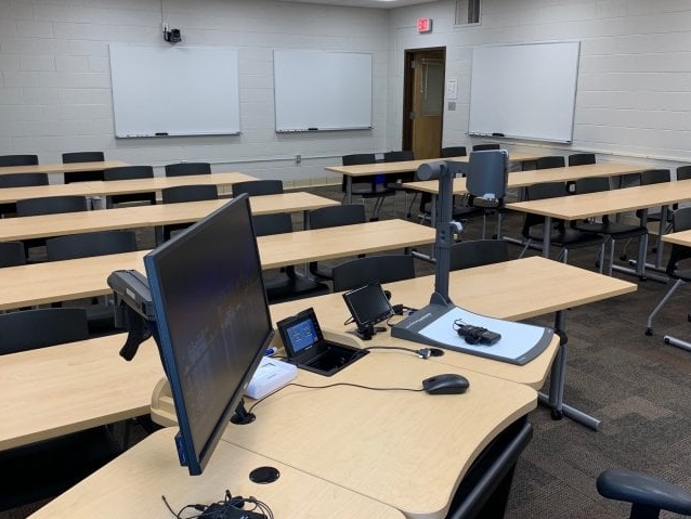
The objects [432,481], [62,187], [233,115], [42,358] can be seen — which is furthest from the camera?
[233,115]

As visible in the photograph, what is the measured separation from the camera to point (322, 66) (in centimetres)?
979

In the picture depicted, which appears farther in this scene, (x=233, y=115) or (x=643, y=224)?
(x=233, y=115)

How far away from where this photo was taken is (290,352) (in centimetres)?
190

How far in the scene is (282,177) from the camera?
980cm

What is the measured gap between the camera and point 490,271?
3.04 m

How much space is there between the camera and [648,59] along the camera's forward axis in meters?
6.83

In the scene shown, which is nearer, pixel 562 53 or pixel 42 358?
pixel 42 358

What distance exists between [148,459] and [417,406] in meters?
0.65

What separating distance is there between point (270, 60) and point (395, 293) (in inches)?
295

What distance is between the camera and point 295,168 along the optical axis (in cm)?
988

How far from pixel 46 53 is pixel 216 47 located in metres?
2.23

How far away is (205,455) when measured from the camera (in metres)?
1.14

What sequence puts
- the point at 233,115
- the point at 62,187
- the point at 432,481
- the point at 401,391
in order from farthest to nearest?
the point at 233,115 → the point at 62,187 → the point at 401,391 → the point at 432,481

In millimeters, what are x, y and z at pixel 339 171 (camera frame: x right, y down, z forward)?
(-61, -900, 6442)

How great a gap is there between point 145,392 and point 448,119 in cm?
842

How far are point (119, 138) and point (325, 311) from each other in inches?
274

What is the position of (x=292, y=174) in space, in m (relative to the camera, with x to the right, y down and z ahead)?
(-0.83, -1.33, 9.88)

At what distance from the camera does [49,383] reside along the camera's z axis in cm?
187

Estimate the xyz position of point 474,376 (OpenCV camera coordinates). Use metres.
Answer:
(0.36, 0.33, 1.79)

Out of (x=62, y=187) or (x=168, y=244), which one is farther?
(x=62, y=187)

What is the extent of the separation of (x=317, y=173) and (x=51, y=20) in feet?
14.2

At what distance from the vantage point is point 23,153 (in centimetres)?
790
